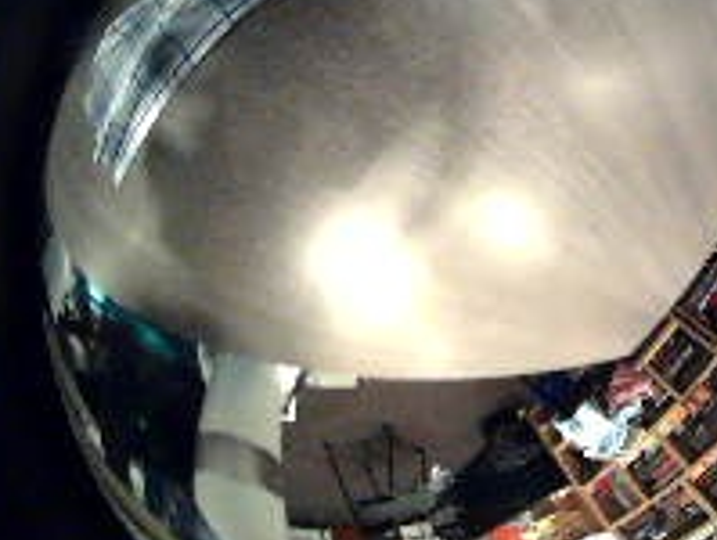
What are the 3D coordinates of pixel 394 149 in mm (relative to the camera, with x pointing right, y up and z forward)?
(16, 71, 158)

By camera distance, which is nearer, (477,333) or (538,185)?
(538,185)

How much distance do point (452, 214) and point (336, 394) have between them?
5.003ft

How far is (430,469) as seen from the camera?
210.9 centimetres

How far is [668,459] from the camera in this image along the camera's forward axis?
0.715 metres

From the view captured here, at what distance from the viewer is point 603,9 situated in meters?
0.081

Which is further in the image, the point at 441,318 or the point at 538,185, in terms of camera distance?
the point at 441,318

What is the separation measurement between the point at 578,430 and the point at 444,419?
101.4cm

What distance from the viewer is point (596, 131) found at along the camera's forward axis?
5.14 inches

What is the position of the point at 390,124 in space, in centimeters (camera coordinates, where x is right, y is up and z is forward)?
(1.2, 8.3, 15.1)

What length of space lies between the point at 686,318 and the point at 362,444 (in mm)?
2363

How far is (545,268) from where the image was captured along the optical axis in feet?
0.654

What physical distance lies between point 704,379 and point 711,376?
0.182 ft

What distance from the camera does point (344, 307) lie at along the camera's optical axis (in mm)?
221

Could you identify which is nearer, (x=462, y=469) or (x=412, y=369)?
(x=412, y=369)

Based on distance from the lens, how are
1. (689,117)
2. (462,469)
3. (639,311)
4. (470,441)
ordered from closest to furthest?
(689,117), (639,311), (470,441), (462,469)

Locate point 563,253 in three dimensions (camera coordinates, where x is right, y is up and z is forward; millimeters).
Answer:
(175, 12, 190)

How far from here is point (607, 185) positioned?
15.2 centimetres

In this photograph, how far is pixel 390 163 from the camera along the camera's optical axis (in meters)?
0.163

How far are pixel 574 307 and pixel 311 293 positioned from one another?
10.22 inches

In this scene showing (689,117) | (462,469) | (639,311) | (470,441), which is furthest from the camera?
(462,469)

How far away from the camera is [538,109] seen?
132 millimetres

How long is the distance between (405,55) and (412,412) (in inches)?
72.72
